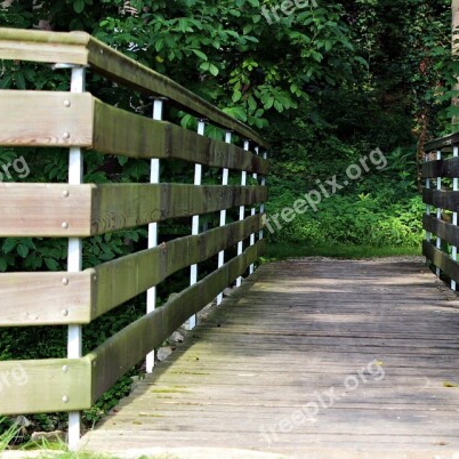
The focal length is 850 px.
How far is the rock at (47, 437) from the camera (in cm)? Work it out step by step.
Opposite edges: (29, 437), (65, 436)
Real size ≈ 14.0 cm
Apparent size = √((65 - 29)² + (437 - 436)²) = 36 px
Depth = focal length · real size / apparent size = 850 · 14.0 / 36 = 330.6 cm
